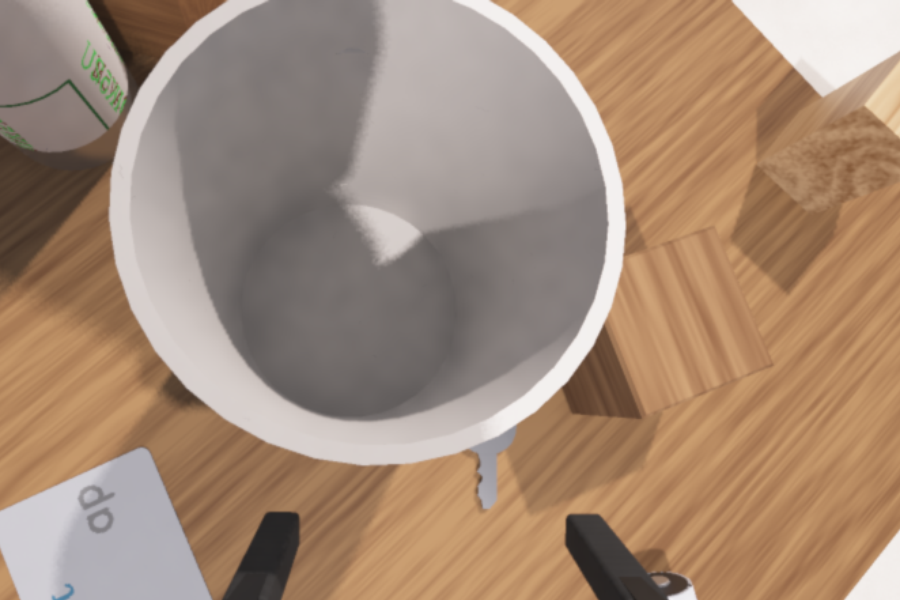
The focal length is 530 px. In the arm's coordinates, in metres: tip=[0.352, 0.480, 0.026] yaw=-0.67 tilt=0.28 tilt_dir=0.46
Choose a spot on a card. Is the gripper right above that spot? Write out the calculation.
Card: pixel (105, 563)
Spot straight below the gripper: (399, 487)
Gap right in the picture ≈ -0.100 m
Gap up in the picture ≈ -0.023 m
Picture right, in the arm's axes = (cos(yaw), sin(yaw)) = (cos(-0.67), sin(-0.67)) = (0.784, -0.621)
Picture up, in the arm's axes = (-sin(yaw), cos(yaw)) = (0.621, 0.784)
Move = gap right × picture right + gap up × picture up = -0.100 × (0.784, -0.621) + (-0.023) × (0.621, 0.784) = (-0.093, 0.044) m
Goal = tip + move = (0.352, 0.480) + (-0.093, 0.044) = (0.259, 0.524) m
Length of the move = √((-0.093)² + 0.044²) = 0.103 m
Lined up (within 0.02 m)? 0.103 ≥ 0.02, so no
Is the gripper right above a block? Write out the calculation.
Block: pixel (669, 332)
Spot straight below the gripper: (399, 487)
Gap right in the picture ≈ 0.076 m
Gap up in the picture ≈ 0.052 m
Picture right, in the arm's axes = (cos(yaw), sin(yaw)) = (cos(-0.67), sin(-0.67)) = (0.784, -0.621)
Picture up, in the arm's axes = (-sin(yaw), cos(yaw)) = (0.621, 0.784)
Move = gap right × picture right + gap up × picture up = 0.076 × (0.784, -0.621) + 0.052 × (0.621, 0.784) = (0.092, -0.006) m
Goal = tip + move = (0.352, 0.480) + (0.092, -0.006) = (0.444, 0.474) m
Length of the move = √(0.092² + (-0.006)²) = 0.092 m
Lined up (within 0.02 m)? 0.092 ≥ 0.02, so no
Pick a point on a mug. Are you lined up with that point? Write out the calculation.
Mug: pixel (367, 222)
Spot straight below the gripper: (399, 487)
Gap right in the picture ≈ -0.014 m
Gap up in the picture ≈ 0.098 m
Picture right, in the arm's axes = (cos(yaw), sin(yaw)) = (cos(-0.67), sin(-0.67)) = (0.784, -0.621)
Picture up, in the arm's axes = (-sin(yaw), cos(yaw)) = (0.621, 0.784)
Move = gap right × picture right + gap up × picture up = -0.014 × (0.784, -0.621) + 0.098 × (0.621, 0.784) = (0.050, 0.086) m
Goal = tip + move = (0.352, 0.480) + (0.050, 0.086) = (0.402, 0.566) m
Length of the move = √(0.050² + 0.086²) = 0.099 m
Lined up (within 0.02 m)? 0.099 ≥ 0.02, so no
